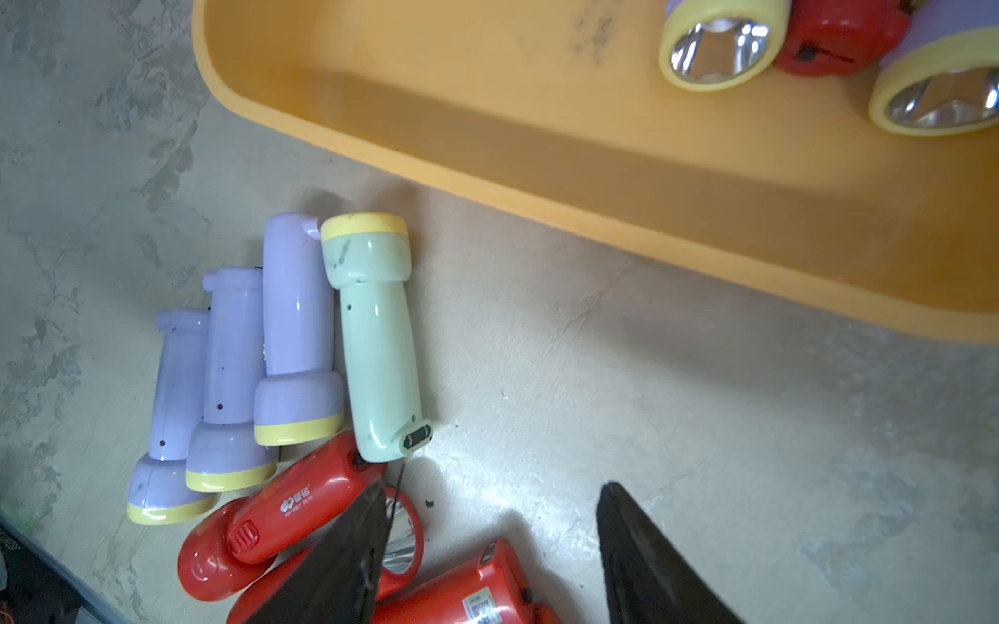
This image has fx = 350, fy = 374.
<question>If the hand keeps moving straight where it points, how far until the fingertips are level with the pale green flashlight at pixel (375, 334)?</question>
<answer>9.9 cm</answer>
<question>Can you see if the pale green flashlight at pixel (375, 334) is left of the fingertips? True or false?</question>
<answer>true</answer>
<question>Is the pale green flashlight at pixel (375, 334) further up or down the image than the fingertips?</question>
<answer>up</answer>
